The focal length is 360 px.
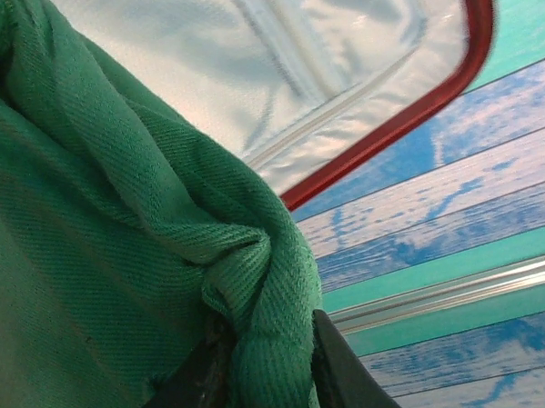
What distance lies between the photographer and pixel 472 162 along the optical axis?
0.49 m

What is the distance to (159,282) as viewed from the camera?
96 mm

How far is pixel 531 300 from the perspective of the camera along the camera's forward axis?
1.938 ft

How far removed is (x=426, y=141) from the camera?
0.47 metres

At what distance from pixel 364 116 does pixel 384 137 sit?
0.085 ft

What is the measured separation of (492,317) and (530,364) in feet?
0.28

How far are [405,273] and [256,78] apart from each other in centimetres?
49.1

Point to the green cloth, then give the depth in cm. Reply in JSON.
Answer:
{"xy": [113, 218], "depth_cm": 10.3}

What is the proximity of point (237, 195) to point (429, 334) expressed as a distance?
0.65 meters

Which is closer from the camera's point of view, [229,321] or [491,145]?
[229,321]

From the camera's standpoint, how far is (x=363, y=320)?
0.69m

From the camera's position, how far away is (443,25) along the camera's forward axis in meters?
0.29

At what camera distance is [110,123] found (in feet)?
0.33

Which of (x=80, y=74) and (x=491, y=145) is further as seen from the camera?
(x=491, y=145)

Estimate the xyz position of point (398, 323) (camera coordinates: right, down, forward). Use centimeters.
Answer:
(24.1, 22.9, 67.4)

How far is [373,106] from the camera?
0.31 meters

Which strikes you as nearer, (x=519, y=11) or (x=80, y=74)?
(x=80, y=74)

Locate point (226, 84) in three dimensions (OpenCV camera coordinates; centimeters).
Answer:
(-3.6, -9.4, 27.8)
